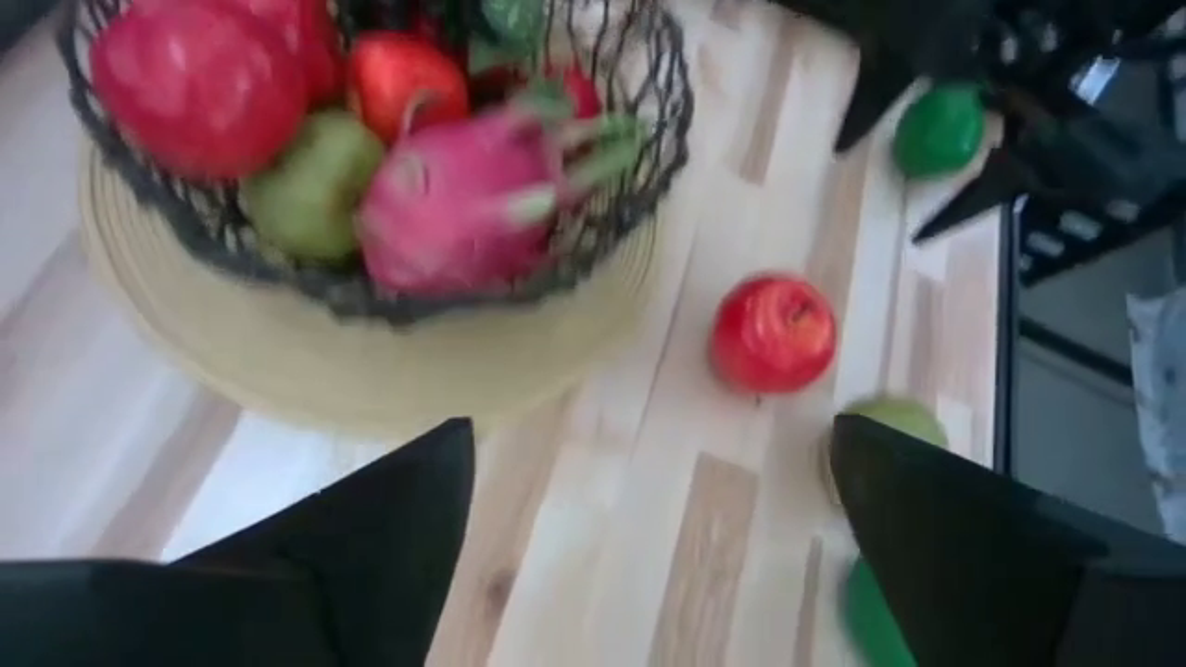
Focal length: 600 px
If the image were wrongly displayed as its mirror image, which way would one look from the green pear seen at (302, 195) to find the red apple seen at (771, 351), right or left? left
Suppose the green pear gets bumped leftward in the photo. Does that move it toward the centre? no
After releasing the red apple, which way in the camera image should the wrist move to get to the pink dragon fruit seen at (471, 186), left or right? left
